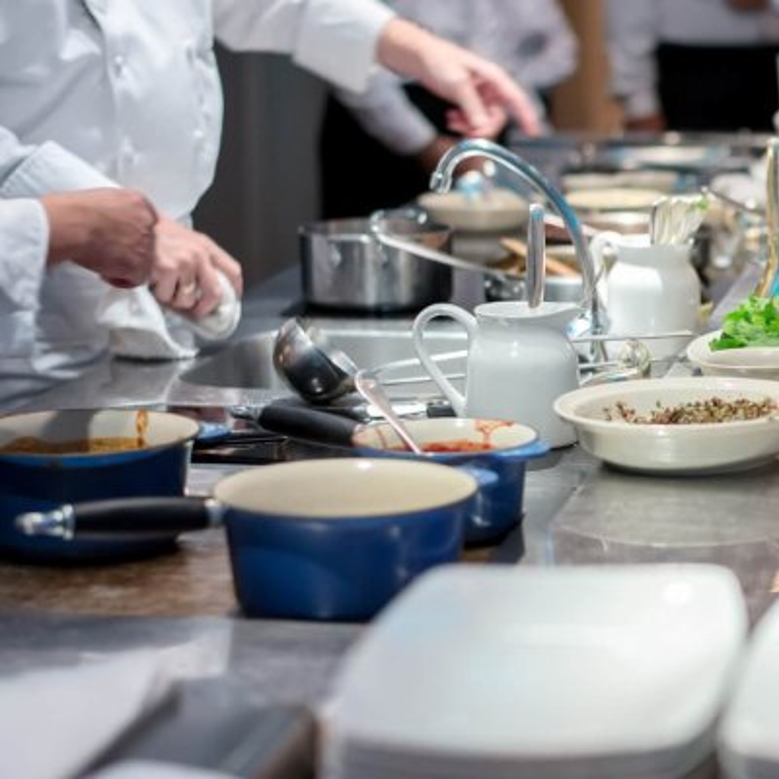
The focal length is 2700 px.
Q1. The small saucepan @ [304, 530]: how long?
A1. Roughly 0.31 metres

